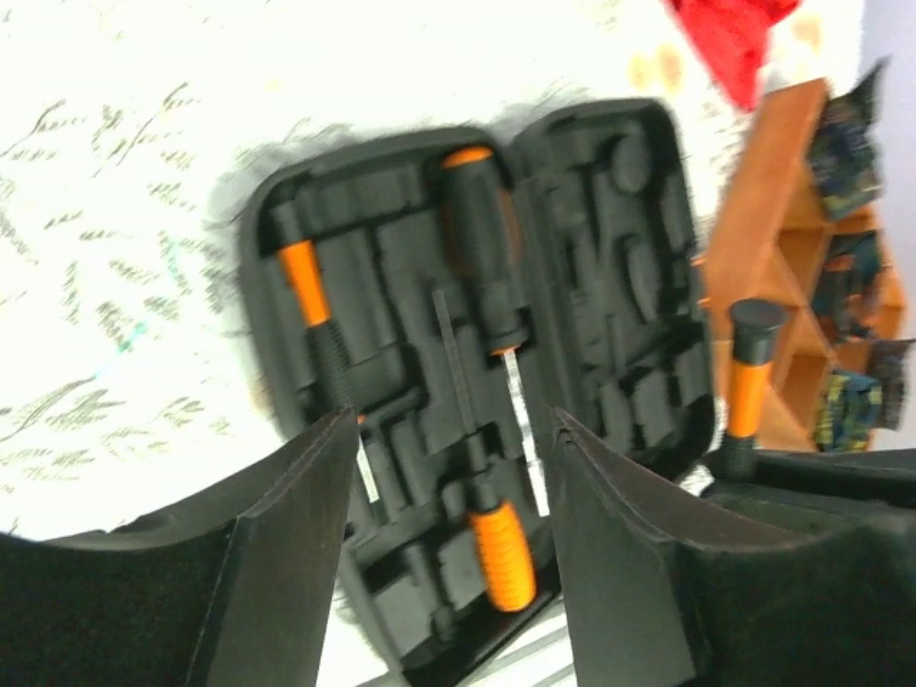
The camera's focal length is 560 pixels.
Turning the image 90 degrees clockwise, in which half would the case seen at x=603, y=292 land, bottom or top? Bottom
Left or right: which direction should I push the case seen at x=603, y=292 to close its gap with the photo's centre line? Left
